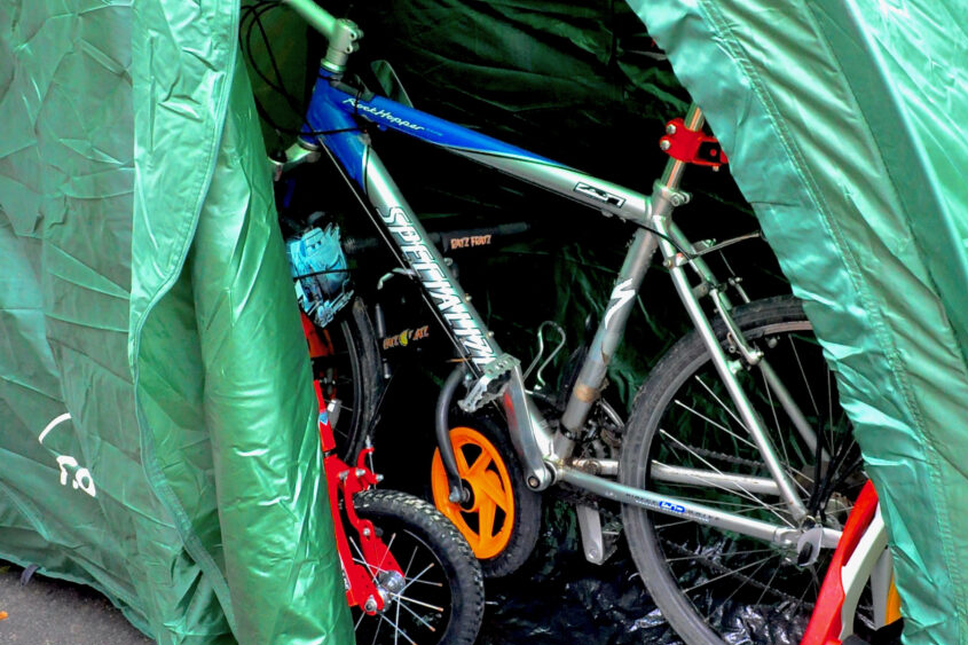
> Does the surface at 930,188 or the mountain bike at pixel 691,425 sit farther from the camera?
The mountain bike at pixel 691,425 is the farther one.
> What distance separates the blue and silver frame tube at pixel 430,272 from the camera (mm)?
Roughly 1948 millimetres from the viewpoint.
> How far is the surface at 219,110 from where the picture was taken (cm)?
146.2 centimetres, roughly.
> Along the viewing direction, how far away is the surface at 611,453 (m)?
It's roughly 2.038 metres from the lens.
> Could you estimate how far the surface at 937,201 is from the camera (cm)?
Close to 123.8 centimetres.
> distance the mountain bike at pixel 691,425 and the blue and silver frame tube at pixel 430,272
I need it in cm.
I get 44.4 centimetres.
